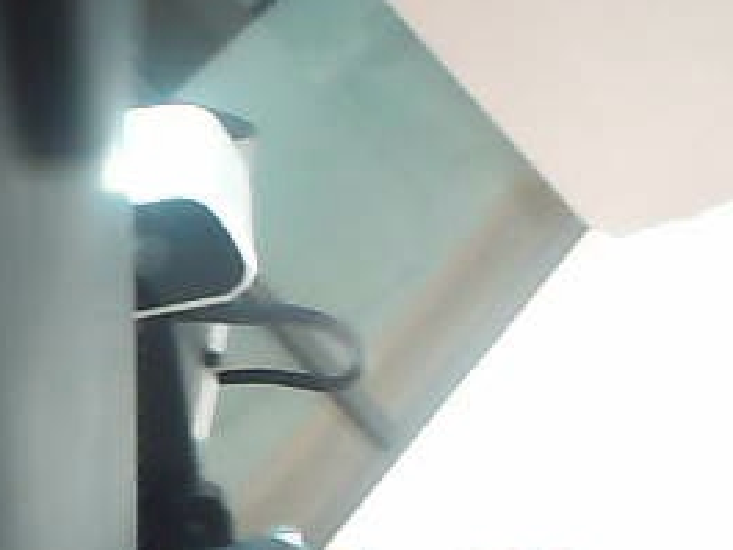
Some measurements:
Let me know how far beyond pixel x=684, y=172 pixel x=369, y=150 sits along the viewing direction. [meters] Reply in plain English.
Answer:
Depth difference is 2.926 meters.
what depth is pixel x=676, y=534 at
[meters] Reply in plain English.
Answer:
Looks like 0.751 meters.
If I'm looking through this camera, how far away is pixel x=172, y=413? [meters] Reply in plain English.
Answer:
It's roughly 0.282 meters from the lens.
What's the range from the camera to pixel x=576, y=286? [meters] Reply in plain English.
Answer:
1.216 meters.
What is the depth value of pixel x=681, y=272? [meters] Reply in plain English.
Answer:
1.062 meters.
